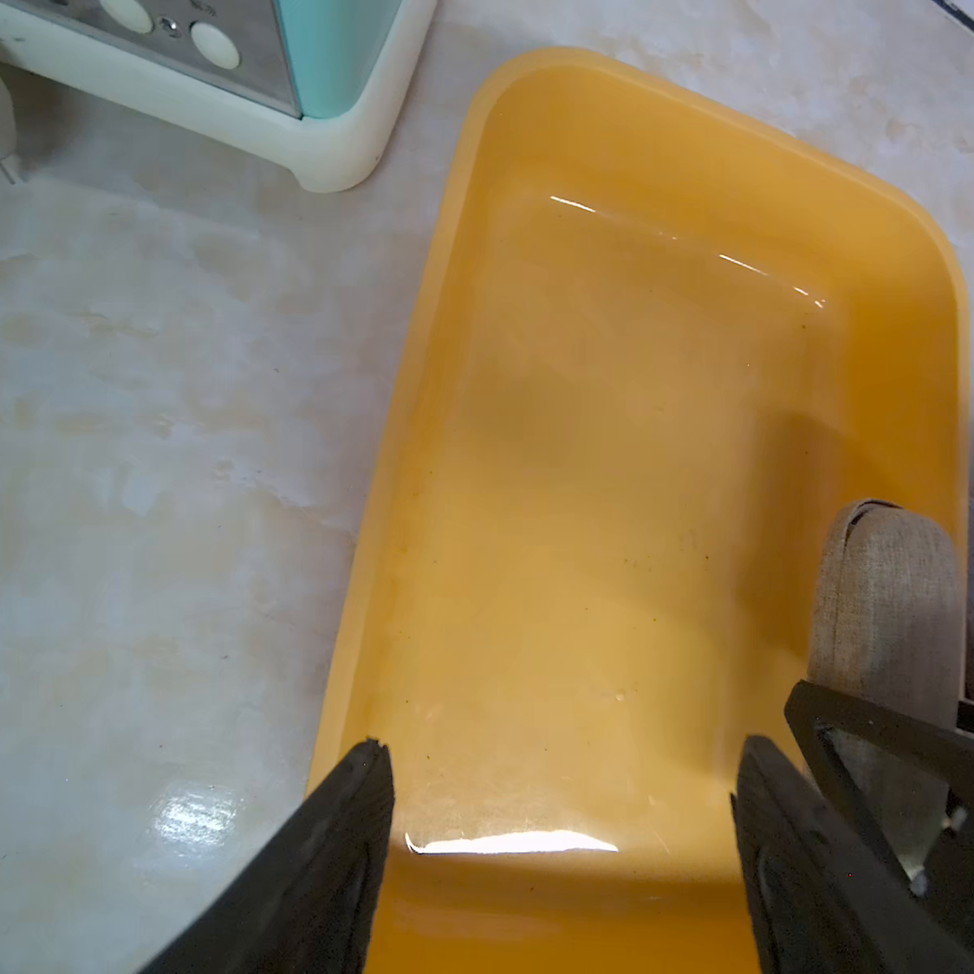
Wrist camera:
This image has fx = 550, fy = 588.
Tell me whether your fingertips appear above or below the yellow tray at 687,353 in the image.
The fingertips appear below the yellow tray at 687,353 in the image.
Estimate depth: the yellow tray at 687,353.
That's 28.8cm.
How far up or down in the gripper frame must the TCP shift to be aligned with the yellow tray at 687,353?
Jog 1.0cm up.
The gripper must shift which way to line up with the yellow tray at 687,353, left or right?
I'm going with right.
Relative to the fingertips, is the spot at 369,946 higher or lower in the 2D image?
In the 2D image, the spot at 369,946 appears lower than the fingertips.
